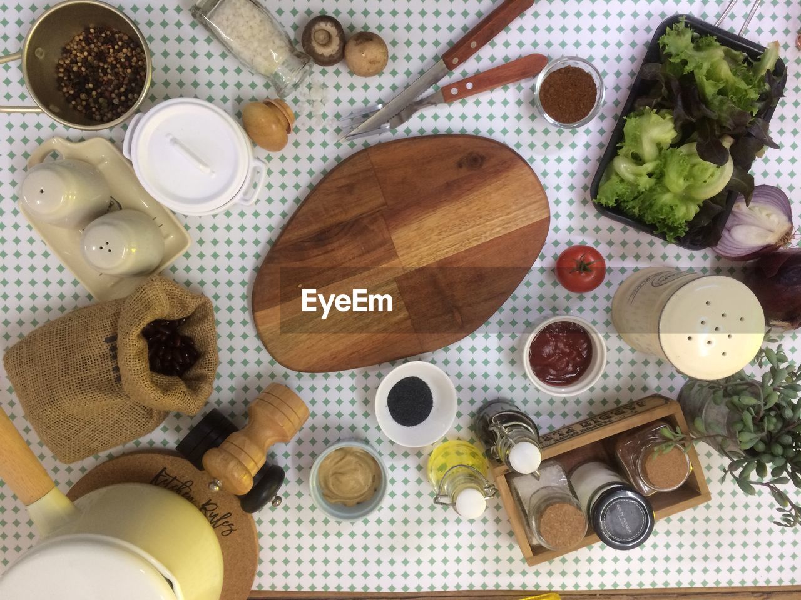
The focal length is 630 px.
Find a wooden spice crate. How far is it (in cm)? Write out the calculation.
Position in the image: (600, 449)
Edge pixels: (504, 506), (686, 430)
Size in pixels = sqrt((686 - 504)^2 + (506 - 430)^2) = 197 px
True size ≈ 19.3 cm
Depth = focal length * true size / size in pixels = 630 * 19.3 / 197 = 61.7 cm
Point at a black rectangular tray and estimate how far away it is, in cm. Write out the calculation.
Position in the image: (644, 88)
Edge pixels: (618, 220), (713, 25)
Size in pixels = sqrt((713 - 618)^2 + (220 - 25)^2) = 217 px
True size ≈ 20.7 cm
Depth = focal length * true size / size in pixels = 630 * 20.7 / 217 = 60.1 cm
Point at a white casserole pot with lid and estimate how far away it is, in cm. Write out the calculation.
Position in the image: (193, 157)
Edge pixels: (129, 126), (259, 189)
Size in pixels = sqrt((259 - 129)^2 + (189 - 126)^2) = 144 px
True size ≈ 13.3 cm
Depth = focal length * true size / size in pixels = 630 * 13.3 / 144 = 58.2 cm
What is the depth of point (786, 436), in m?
0.55
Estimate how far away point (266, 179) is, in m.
0.62
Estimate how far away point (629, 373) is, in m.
0.65
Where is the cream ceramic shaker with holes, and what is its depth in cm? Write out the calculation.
Position in the image: (691, 320)
Edge pixels: (614, 299), (761, 340)
Size in pixels = sqrt((761 - 614)^2 + (340 - 299)^2) = 153 px
True size ≈ 13.3 cm
Depth = focal length * true size / size in pixels = 630 * 13.3 / 153 = 54.8 cm
